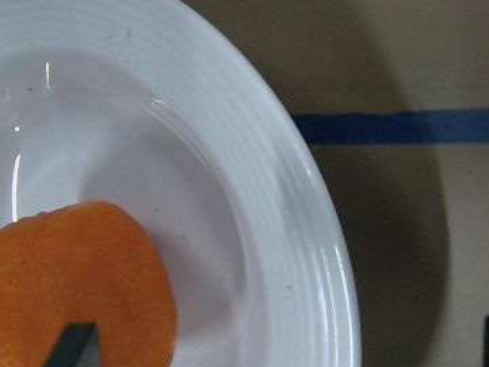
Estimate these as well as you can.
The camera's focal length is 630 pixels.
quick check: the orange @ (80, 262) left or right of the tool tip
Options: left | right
left
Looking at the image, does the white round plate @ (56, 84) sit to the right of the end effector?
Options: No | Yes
No
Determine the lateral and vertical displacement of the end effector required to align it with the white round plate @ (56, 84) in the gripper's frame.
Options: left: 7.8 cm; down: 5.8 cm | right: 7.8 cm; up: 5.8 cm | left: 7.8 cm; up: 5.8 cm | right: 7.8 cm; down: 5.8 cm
left: 7.8 cm; up: 5.8 cm
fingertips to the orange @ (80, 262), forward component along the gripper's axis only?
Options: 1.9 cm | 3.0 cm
1.9 cm
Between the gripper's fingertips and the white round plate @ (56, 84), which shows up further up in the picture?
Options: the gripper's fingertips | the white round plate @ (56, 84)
the white round plate @ (56, 84)
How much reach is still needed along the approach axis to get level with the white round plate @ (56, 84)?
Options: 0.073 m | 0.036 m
0.073 m
